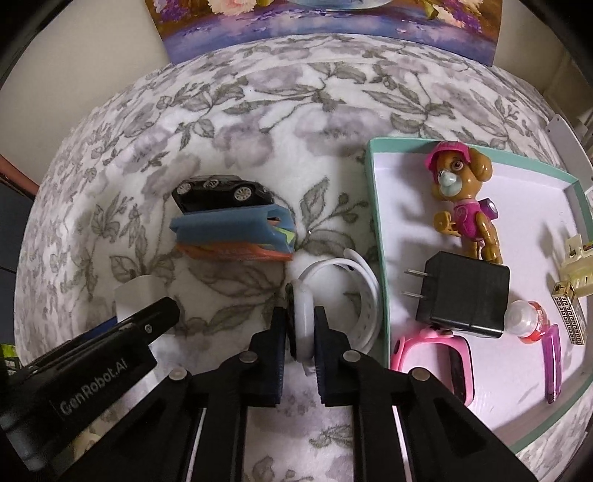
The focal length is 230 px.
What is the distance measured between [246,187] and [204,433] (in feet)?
0.39

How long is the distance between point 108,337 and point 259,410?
0.328 ft

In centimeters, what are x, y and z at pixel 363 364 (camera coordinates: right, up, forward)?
(2.5, -4.0, 7.3)

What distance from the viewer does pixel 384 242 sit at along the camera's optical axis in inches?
5.27

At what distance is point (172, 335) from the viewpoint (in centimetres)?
14.1

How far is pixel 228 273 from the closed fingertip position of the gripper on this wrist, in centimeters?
5.4

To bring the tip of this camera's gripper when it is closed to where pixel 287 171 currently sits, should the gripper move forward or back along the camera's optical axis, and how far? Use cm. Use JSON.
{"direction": "forward", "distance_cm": 3.0}

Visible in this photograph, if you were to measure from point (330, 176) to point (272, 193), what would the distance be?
0.04 metres

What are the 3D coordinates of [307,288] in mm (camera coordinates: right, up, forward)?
(5, -15, 100)

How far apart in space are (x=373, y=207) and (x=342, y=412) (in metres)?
0.12

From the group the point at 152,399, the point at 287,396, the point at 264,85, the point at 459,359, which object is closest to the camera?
the point at 152,399

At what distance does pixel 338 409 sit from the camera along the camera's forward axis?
0.11m

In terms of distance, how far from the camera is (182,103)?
21.5cm

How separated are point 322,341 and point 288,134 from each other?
15.7 centimetres

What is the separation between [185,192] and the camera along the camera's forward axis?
0.13m

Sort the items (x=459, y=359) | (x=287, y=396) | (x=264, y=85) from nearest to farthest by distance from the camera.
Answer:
1. (x=459, y=359)
2. (x=287, y=396)
3. (x=264, y=85)

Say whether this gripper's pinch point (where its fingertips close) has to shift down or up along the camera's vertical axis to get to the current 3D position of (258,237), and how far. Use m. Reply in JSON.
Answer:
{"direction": "up", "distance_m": 0.045}

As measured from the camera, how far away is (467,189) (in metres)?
0.10

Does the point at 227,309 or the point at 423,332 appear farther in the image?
the point at 227,309

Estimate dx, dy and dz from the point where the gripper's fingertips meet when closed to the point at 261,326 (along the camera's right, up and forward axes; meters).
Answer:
(-0.022, -0.007, 0.006)

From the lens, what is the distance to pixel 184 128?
0.637 ft

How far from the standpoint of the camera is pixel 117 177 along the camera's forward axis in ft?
0.66

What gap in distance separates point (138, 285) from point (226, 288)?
6.4cm

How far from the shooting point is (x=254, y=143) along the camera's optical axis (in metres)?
0.17

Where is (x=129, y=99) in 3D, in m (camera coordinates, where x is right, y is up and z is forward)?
(-0.313, 0.294, 0.267)

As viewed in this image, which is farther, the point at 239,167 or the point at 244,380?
the point at 239,167

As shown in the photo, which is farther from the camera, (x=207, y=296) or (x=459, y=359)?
(x=207, y=296)
